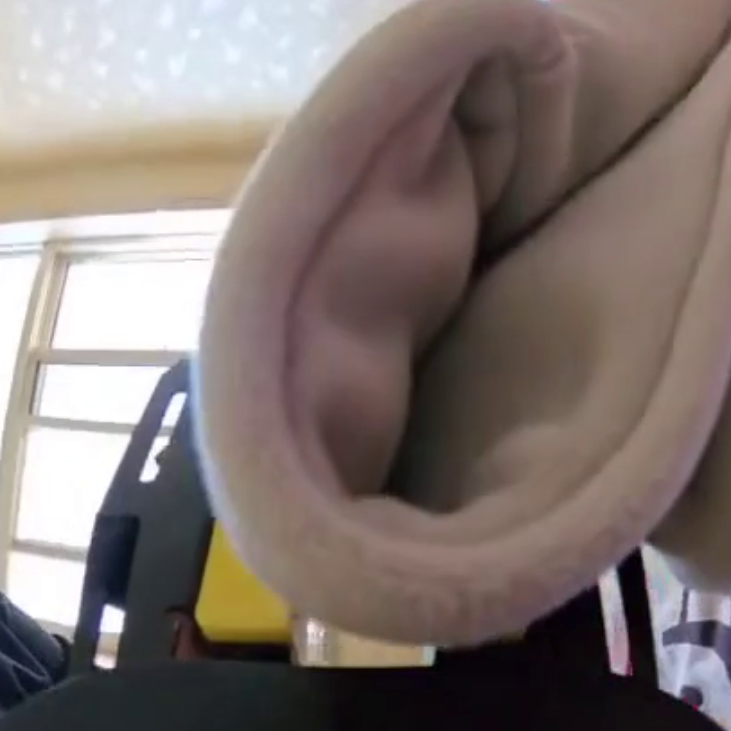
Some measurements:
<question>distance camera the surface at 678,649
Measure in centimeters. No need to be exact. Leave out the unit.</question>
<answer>26</answer>
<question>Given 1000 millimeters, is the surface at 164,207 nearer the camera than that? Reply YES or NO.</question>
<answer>NO</answer>
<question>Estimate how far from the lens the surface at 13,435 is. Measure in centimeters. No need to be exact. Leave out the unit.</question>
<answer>194</answer>
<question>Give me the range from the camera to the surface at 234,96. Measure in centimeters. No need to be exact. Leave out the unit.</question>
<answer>174</answer>
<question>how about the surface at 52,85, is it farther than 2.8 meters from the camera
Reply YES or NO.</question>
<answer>NO</answer>
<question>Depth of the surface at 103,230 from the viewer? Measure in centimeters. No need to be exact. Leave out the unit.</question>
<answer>212</answer>
